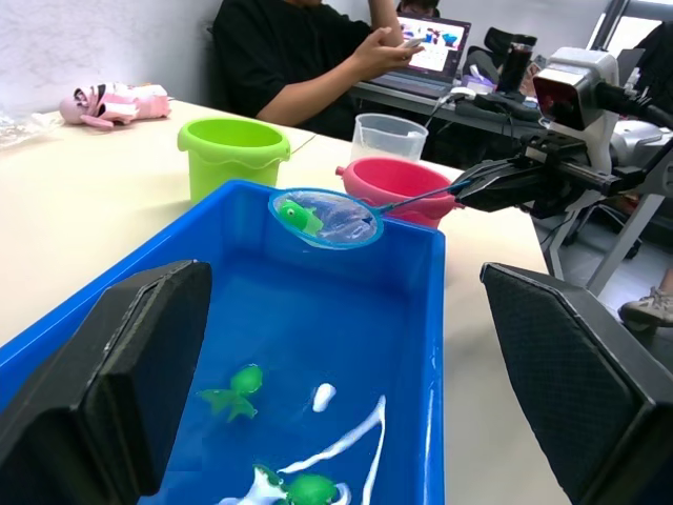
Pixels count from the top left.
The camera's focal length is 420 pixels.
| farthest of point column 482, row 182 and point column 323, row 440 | point column 482, row 182 |
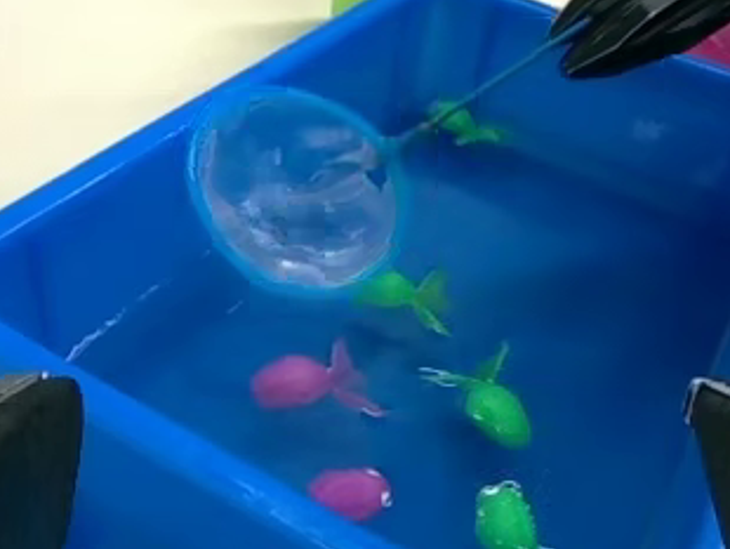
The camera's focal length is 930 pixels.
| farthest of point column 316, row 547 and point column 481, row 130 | point column 481, row 130 |
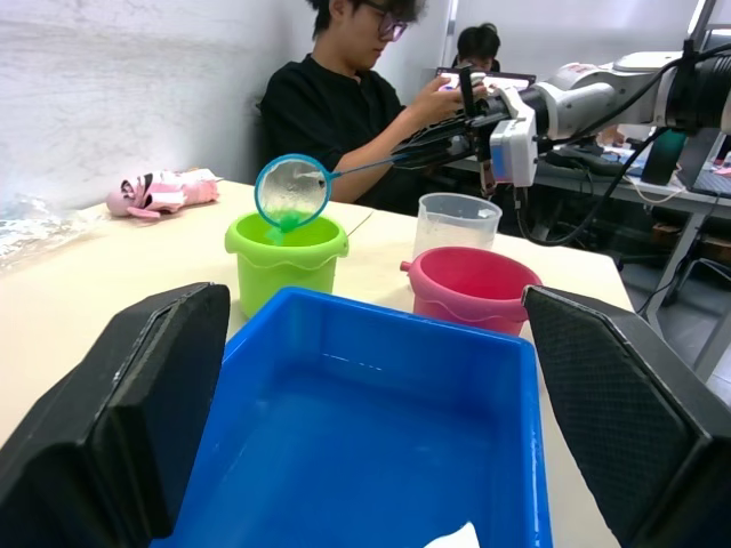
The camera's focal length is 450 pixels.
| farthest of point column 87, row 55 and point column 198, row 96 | point column 198, row 96 |
